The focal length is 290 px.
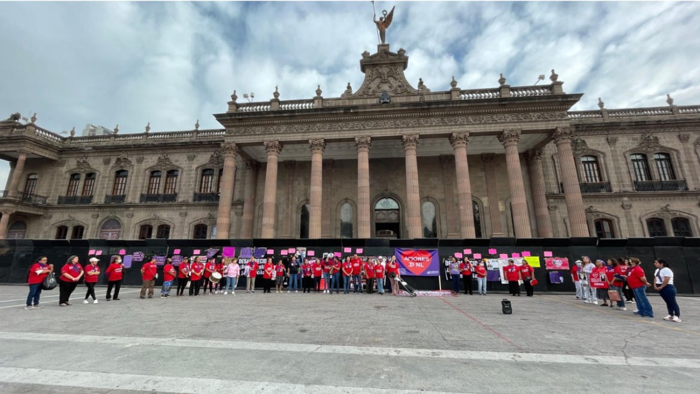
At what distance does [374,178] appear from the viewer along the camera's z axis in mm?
25406

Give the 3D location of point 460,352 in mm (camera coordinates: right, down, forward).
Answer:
(1841, 2585, 4816)

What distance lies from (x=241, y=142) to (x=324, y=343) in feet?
65.1

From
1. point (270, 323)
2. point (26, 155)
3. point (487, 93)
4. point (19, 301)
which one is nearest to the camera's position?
point (270, 323)

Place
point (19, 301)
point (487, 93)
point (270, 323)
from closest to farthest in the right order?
1. point (270, 323)
2. point (19, 301)
3. point (487, 93)

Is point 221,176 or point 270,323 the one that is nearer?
point 270,323

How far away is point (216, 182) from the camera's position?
2675cm

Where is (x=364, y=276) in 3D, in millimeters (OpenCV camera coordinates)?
(736, 4010, 14578)

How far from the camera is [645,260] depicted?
44.3ft

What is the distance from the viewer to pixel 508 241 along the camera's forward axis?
48.1ft

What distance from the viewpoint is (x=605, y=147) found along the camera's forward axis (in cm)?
2366

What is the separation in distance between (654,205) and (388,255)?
22320mm

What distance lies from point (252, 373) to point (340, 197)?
21.4 m

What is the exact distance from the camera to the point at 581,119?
79.4 ft

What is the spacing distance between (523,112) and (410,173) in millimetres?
8953

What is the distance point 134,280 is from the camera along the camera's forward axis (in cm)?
1667

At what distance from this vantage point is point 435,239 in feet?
49.3

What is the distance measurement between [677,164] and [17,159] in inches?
2224

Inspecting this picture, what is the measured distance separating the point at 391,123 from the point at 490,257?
11.4 meters

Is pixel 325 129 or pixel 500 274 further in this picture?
pixel 325 129

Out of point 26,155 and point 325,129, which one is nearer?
point 325,129

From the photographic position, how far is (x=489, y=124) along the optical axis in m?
20.3

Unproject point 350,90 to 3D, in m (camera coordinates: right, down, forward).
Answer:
(0.07, -8.47, 23.03)
